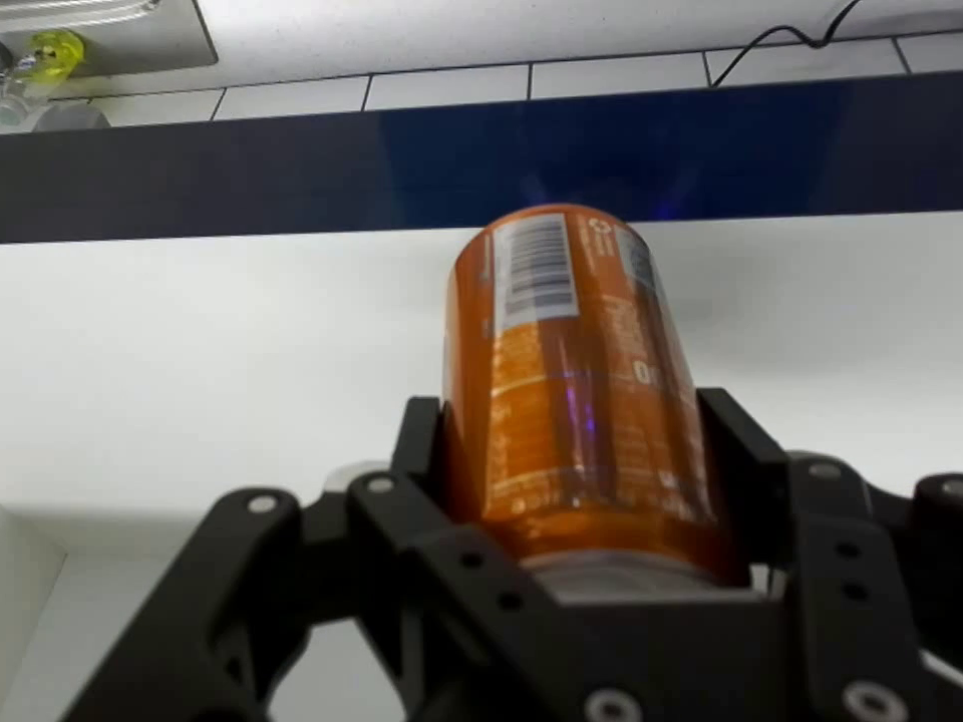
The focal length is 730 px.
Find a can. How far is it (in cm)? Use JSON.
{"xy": [577, 469], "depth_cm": 12.4}
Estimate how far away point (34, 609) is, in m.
0.528
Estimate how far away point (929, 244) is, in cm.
23.3
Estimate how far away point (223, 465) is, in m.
0.411
